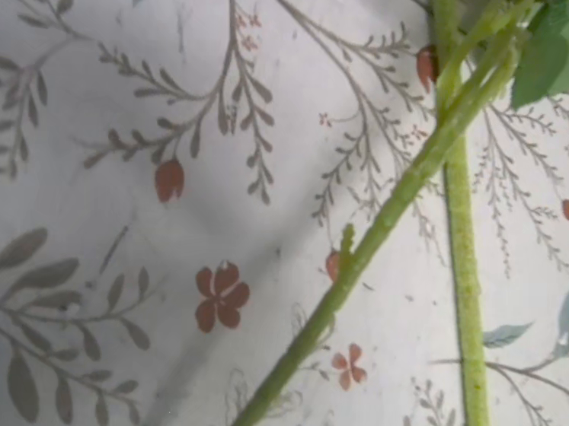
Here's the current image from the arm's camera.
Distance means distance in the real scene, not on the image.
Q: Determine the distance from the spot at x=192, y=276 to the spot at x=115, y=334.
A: 2.3 cm.
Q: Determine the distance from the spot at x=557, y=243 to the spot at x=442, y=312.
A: 6.3 cm.
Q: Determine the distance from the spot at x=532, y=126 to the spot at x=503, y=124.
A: 1.5 cm.
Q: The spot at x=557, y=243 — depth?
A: 20.7 cm.
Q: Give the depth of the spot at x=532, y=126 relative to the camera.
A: 20.5 cm.
